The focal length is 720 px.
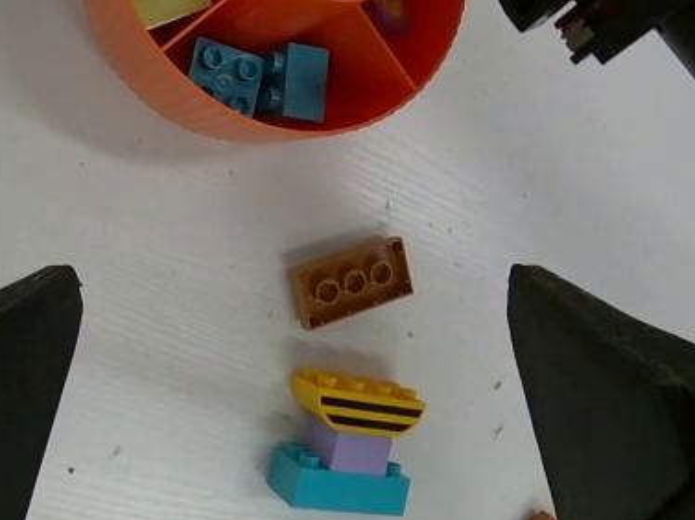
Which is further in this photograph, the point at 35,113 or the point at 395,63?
the point at 35,113

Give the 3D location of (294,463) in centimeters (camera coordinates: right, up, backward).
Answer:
(-2.6, -9.6, -35.0)

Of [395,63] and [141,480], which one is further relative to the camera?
[141,480]

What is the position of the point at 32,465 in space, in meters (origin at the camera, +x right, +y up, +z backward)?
(-0.056, -0.036, -0.129)

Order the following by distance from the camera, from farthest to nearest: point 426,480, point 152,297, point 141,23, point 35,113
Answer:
point 426,480 > point 152,297 > point 35,113 > point 141,23

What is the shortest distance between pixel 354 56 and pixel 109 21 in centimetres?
9.8

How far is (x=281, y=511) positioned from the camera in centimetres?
37.5

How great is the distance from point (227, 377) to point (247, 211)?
3.21 inches

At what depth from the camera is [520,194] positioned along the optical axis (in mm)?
433

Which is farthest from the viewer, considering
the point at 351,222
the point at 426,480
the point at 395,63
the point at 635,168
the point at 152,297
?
the point at 635,168

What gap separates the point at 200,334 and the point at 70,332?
20.1 cm

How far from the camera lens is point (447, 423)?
16.52 inches

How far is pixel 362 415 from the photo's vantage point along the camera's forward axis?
357mm

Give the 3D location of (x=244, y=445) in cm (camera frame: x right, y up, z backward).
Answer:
(-5.1, -9.1, -36.3)

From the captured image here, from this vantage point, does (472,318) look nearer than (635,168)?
Yes

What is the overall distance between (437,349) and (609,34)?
23.1cm

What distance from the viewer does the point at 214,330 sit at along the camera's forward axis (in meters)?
0.350

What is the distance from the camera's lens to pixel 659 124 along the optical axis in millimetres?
484

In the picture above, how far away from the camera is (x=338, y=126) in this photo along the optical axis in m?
0.292

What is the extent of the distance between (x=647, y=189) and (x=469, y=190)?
14.6 cm

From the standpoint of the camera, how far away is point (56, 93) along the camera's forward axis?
0.306 meters

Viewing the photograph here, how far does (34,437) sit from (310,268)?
236 millimetres

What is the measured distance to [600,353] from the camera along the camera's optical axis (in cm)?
10.4
